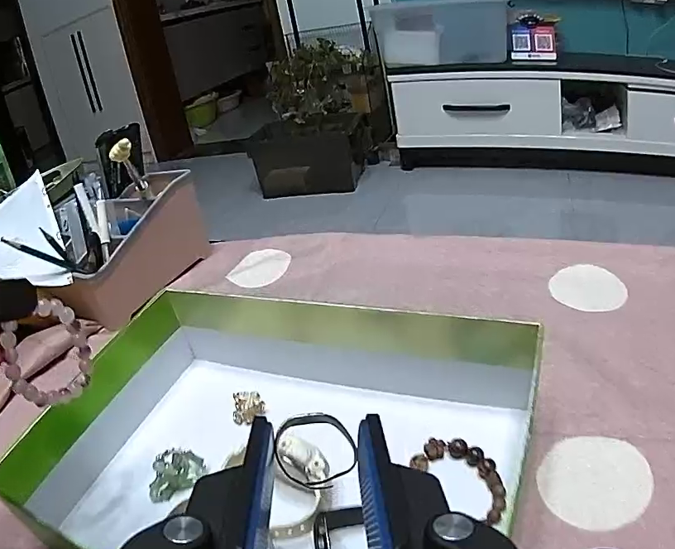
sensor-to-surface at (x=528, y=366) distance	0.29 meters
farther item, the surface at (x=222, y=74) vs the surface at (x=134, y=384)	the surface at (x=222, y=74)
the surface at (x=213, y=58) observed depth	3.23 meters
